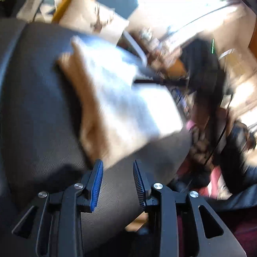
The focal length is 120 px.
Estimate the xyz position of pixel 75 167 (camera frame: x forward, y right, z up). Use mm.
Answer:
(136, -66, -49)

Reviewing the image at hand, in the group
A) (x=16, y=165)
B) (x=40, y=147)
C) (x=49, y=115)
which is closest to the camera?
(x=16, y=165)

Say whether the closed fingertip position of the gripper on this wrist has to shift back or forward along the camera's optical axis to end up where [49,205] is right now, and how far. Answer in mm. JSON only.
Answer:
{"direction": "back", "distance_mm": 75}

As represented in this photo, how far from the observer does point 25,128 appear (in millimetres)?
103

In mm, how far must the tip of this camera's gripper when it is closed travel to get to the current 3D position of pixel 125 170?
78

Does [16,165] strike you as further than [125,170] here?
No

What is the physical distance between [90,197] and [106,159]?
0.096m

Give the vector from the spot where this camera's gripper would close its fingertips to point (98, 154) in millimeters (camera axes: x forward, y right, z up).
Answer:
(32, -29, 4)

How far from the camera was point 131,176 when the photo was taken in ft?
0.665

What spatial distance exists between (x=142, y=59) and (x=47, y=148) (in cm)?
86.8

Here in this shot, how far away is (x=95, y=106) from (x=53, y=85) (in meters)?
0.075

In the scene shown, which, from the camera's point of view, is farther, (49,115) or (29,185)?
(49,115)

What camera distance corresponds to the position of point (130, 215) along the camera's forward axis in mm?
167

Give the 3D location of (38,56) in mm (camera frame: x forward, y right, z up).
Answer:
(146, -158, 134)

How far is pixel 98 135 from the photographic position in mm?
167

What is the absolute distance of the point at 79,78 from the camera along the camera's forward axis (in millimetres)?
184

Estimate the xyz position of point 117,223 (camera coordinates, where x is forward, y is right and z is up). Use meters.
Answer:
(0.143, -0.013, -0.143)

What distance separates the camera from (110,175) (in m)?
0.171

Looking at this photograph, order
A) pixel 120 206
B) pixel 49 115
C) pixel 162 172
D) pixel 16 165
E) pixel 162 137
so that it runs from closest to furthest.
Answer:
pixel 16 165, pixel 49 115, pixel 120 206, pixel 162 172, pixel 162 137

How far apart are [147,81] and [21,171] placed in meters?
0.227

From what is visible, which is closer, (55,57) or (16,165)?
(16,165)

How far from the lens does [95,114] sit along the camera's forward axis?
6.81 inches

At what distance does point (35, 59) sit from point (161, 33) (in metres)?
1.841

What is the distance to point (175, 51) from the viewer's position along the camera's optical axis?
4.651ft

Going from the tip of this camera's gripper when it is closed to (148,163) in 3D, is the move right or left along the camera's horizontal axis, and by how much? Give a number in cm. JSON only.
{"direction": "right", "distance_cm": 5.5}

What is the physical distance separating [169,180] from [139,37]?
1.491m

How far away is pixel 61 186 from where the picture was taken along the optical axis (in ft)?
0.372
